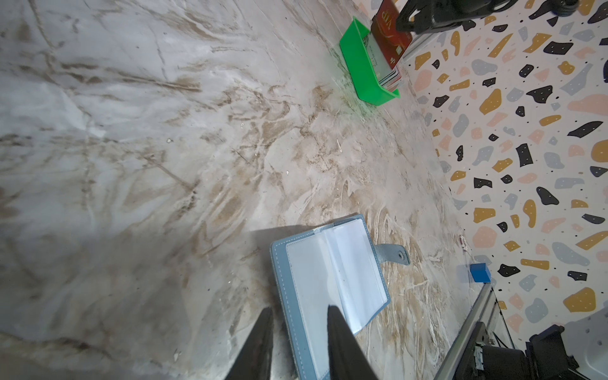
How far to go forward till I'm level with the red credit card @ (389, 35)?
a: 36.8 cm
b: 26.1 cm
a
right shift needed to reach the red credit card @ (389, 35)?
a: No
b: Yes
b
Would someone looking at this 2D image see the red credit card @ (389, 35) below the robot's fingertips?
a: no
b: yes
a
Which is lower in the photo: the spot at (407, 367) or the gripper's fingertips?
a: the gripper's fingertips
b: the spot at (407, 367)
b
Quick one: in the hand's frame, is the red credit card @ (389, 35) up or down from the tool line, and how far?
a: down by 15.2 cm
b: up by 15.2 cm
b
